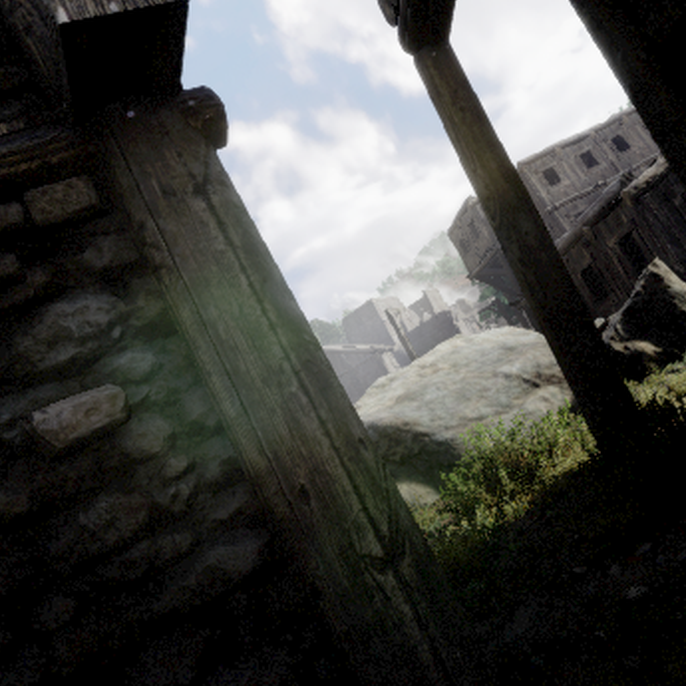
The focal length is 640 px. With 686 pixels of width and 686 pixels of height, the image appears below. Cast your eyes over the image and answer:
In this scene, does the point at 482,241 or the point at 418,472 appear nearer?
the point at 418,472

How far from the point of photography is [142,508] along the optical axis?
7.98ft

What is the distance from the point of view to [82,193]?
259 cm

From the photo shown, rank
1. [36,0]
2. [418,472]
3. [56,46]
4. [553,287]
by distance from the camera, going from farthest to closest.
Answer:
1. [418,472]
2. [553,287]
3. [36,0]
4. [56,46]

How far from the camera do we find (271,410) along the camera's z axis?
2.50 meters

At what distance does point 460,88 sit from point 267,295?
4203 millimetres

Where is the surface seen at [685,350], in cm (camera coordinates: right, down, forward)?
(528, 9, 982)

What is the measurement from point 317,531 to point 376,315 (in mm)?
59895

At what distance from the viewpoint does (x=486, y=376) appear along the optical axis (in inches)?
451

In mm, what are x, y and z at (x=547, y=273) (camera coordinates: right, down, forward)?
(1873, -643, 5711)

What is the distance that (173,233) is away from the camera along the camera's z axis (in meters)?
2.60

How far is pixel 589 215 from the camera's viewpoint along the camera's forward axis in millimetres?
15513

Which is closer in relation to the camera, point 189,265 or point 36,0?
point 189,265

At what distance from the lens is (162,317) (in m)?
2.62

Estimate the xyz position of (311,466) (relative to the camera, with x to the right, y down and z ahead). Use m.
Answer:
(-0.11, 0.44, 2.48)

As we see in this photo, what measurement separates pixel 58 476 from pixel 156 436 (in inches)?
13.5

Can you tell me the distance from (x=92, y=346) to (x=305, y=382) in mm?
833

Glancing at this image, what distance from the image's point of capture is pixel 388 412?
35.5 feet

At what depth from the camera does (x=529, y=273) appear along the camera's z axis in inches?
227

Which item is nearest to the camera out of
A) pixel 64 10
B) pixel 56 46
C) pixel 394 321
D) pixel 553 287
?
pixel 64 10

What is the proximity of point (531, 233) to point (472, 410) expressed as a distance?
212 inches

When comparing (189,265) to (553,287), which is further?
(553,287)

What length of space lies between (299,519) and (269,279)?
943 millimetres
